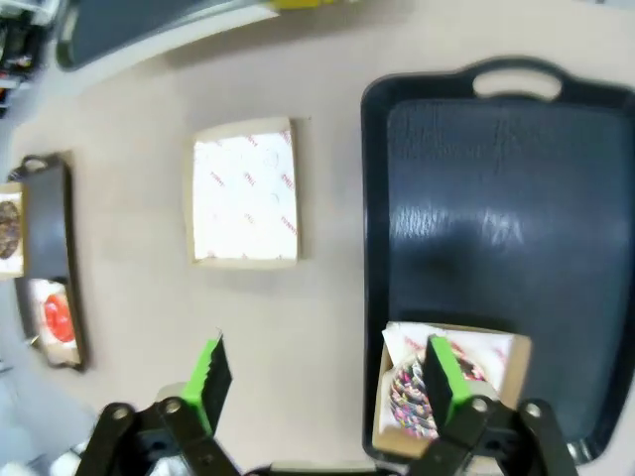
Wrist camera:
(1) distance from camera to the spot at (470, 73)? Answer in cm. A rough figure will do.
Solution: 26
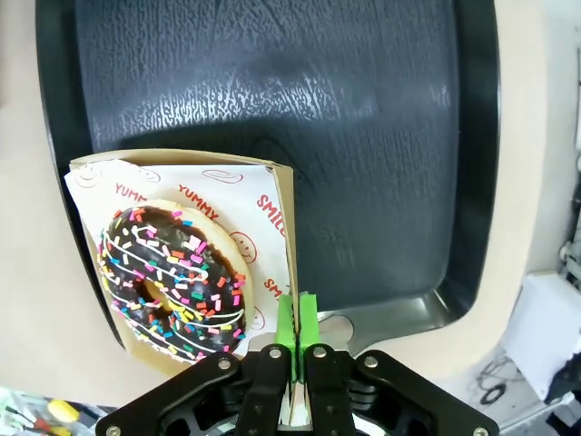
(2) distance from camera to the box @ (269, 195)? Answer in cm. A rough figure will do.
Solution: 13
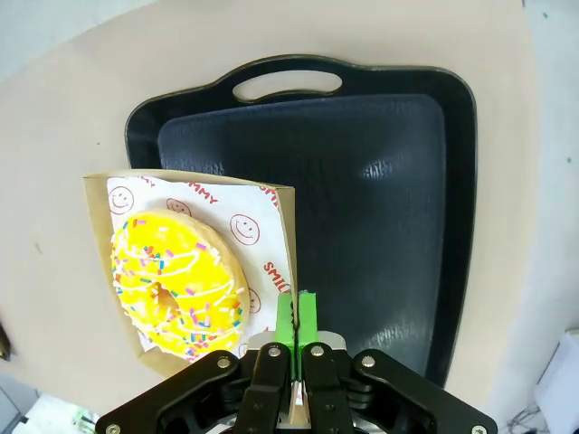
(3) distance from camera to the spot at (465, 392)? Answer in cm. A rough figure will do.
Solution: 33
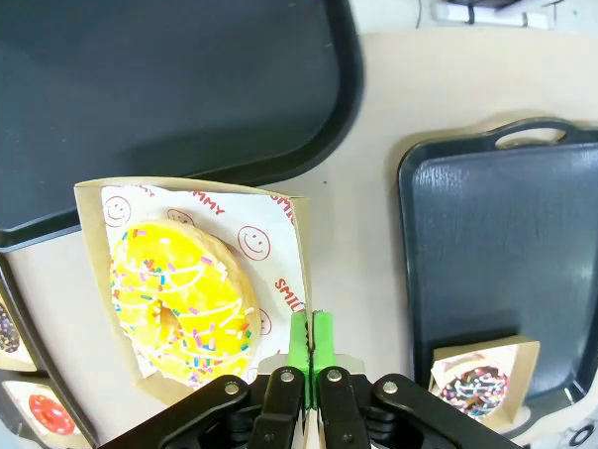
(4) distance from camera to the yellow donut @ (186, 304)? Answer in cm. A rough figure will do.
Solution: 15
